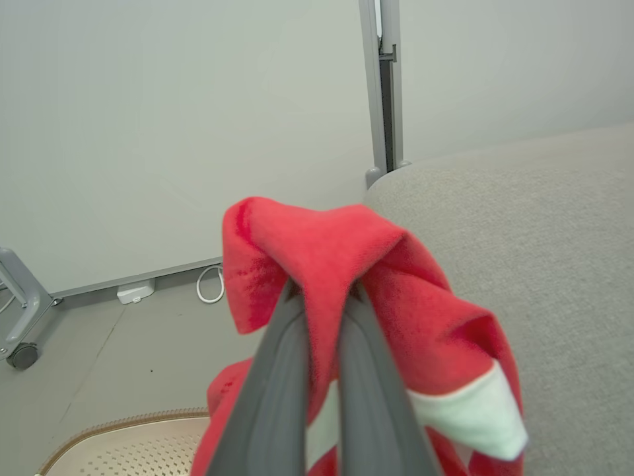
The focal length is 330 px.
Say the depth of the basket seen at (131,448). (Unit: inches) 18.4
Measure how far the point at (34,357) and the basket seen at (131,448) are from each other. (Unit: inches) 21.7
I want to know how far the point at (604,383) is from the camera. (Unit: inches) 7.3
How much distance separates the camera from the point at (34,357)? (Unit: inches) 31.5
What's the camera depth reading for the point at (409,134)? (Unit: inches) 30.2
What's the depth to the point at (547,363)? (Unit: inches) 8.1
